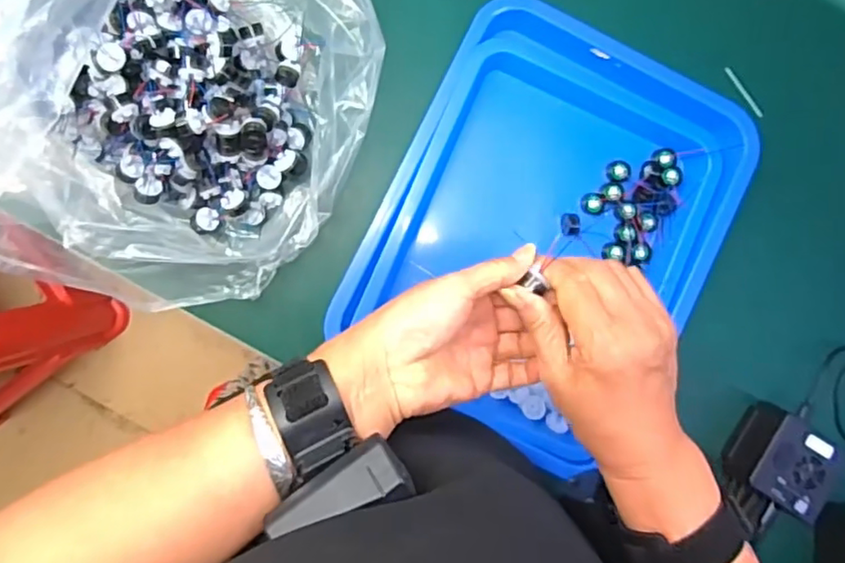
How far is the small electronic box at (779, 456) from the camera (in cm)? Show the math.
Edge pixels: (758, 401), (757, 527)
Actual size ≈ 11.8 cm
Size in the image = √((758 − 757)² + (527 − 401)²) = 126 px
Focal length ≈ 600 px
Distance = focal length × actual size / size in the image = 600 × 11.8 / 126 = 56.2 cm
